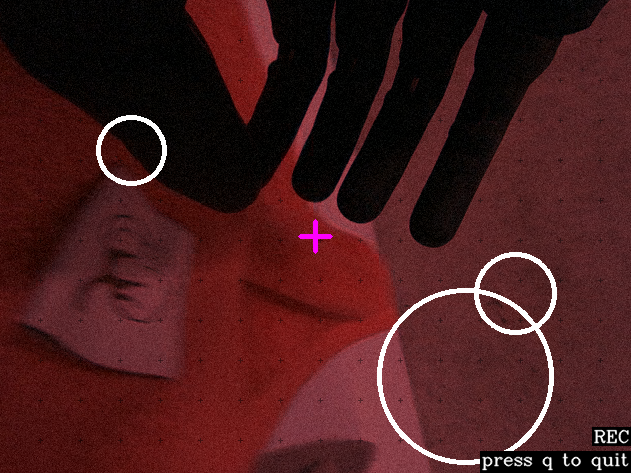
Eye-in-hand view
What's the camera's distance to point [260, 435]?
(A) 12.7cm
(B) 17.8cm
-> B
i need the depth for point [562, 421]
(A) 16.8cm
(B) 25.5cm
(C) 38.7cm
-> C
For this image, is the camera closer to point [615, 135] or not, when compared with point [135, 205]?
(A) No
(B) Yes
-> A
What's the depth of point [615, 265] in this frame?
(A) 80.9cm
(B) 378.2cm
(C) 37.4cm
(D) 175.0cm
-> C
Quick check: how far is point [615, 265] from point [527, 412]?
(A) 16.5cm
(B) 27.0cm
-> A
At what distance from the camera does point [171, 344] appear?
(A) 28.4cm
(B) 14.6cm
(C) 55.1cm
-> B
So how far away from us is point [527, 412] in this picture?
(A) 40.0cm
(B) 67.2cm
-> A
